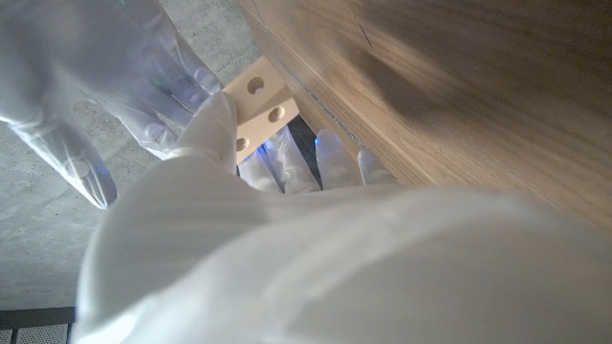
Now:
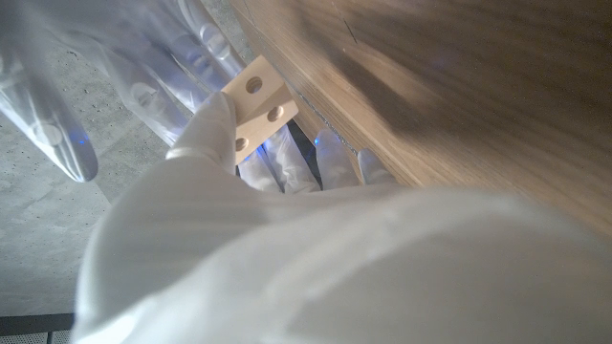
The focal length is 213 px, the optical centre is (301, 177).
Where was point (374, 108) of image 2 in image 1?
[386, 107]
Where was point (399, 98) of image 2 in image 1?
[412, 99]
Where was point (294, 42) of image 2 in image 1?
[304, 41]
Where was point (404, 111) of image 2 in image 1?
[418, 111]
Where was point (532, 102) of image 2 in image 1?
[544, 108]
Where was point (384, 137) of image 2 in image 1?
[396, 135]
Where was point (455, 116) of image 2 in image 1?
[469, 117]
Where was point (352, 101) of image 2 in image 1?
[363, 100]
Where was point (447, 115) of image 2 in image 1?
[460, 116]
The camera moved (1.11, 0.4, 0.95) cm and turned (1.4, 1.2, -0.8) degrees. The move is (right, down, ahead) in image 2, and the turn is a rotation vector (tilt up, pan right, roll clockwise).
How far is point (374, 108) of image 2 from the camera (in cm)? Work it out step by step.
Match in image 1: (386, 107)
Lens distortion: small
With the camera's turn undone = (386, 107) rotated by (-1.4, -1.2, 0.8) degrees = (381, 114)
Shift in x = 381 - 374 = 7 px, too small to triangulate
Estimated depth ≈ 21.6 cm
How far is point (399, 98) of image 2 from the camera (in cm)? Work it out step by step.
Match in image 1: (412, 99)
Lens distortion: small, but non-square pixels can throw off triangulation
Estimated depth ≈ 17.2 cm
